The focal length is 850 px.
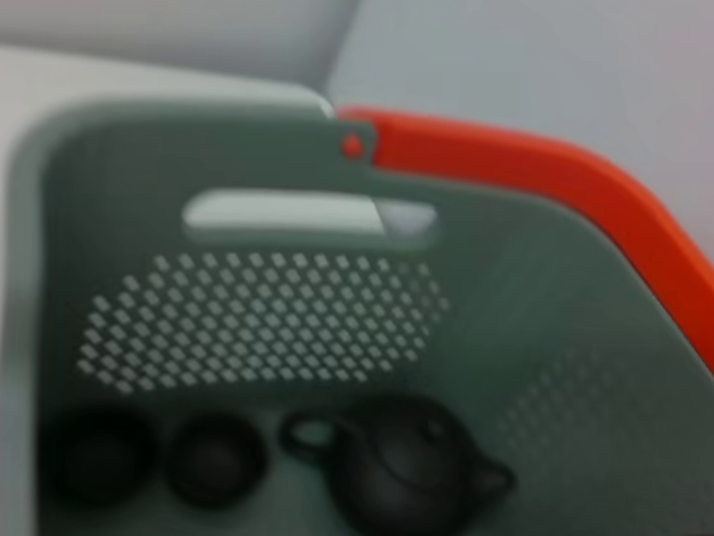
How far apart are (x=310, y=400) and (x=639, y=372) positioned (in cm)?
16.9

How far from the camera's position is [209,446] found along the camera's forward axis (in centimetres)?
39.7

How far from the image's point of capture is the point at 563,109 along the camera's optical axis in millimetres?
470

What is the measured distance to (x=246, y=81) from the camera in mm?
644

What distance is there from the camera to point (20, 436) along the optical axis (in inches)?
8.57

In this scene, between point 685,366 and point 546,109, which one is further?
point 546,109

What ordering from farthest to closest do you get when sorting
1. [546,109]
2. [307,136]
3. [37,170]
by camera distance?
[546,109] → [307,136] → [37,170]

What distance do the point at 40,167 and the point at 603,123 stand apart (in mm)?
297

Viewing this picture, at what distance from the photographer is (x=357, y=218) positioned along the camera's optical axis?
1.892 ft

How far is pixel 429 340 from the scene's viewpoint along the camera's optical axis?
416 mm

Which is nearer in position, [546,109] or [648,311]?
[648,311]

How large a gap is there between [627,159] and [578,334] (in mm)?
104

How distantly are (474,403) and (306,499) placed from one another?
9.7cm

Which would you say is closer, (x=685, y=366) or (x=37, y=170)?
(x=37, y=170)

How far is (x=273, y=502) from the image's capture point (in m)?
0.407

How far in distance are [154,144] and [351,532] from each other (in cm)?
22.2

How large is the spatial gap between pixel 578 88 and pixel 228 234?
224 millimetres

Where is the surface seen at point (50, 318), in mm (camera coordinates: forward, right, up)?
(320, -115, -19)

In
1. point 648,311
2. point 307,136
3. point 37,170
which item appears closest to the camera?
point 37,170

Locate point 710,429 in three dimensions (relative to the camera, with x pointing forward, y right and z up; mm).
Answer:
(329, 134, -61)

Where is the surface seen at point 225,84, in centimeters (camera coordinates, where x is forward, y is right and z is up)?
(63.1, -9.7, 13.5)

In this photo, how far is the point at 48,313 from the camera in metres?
0.317

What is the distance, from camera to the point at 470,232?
1.204ft
